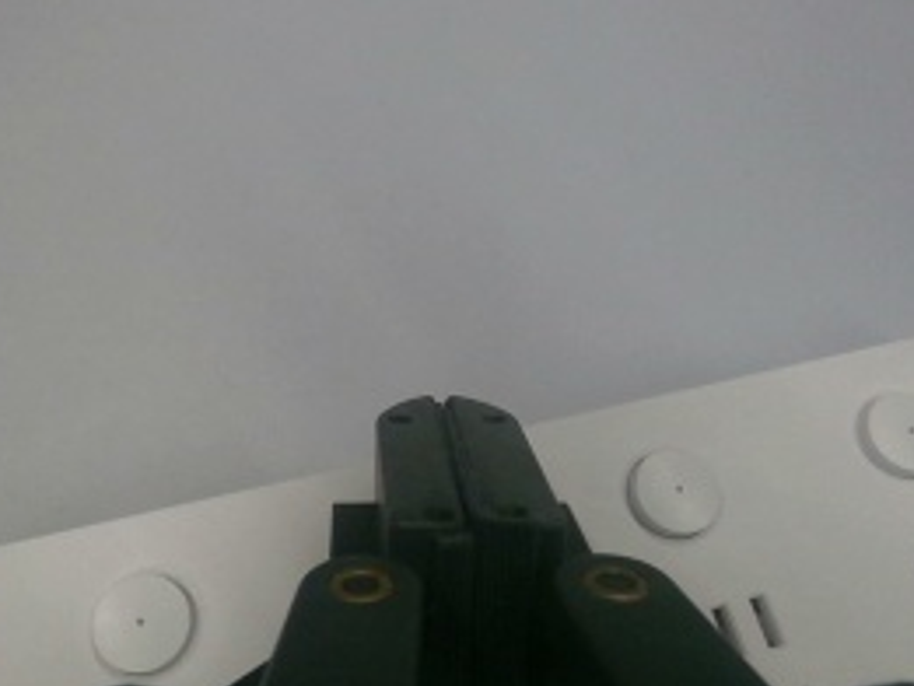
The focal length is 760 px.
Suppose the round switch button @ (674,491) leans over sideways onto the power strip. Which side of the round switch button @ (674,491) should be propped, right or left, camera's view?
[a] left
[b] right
b
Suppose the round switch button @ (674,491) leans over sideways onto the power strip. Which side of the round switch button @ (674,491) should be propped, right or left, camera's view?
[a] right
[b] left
a
